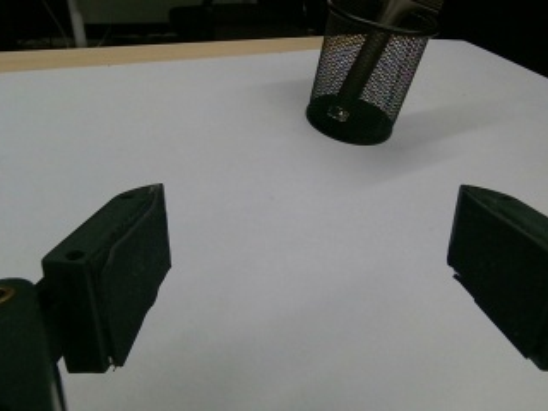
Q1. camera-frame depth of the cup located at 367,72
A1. 282 millimeters

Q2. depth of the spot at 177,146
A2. 281 millimeters

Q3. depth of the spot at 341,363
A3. 173 millimeters

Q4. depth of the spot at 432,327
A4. 194 millimeters

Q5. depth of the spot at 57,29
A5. 1661 millimeters

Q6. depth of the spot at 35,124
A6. 275 millimeters

